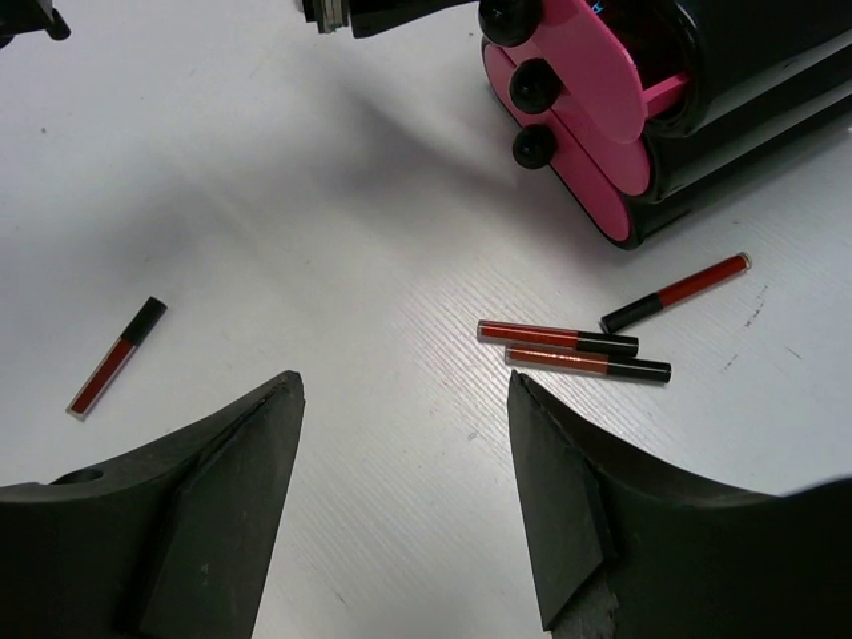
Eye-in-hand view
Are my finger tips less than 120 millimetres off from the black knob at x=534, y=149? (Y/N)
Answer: N
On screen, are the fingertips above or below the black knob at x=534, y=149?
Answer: below
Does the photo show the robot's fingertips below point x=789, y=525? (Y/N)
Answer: N
